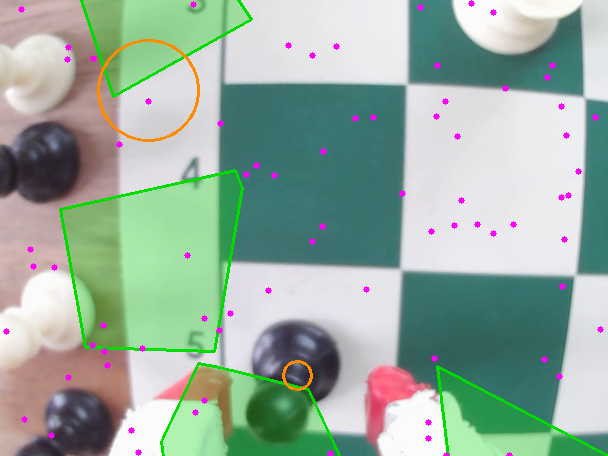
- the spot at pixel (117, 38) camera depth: 126 mm
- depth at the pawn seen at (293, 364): 122 mm
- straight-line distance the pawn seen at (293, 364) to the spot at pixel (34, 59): 82 mm
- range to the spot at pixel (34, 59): 118 mm
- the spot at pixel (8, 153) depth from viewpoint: 112 mm
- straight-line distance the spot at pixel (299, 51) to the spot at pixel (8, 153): 61 mm
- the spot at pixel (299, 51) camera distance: 122 mm
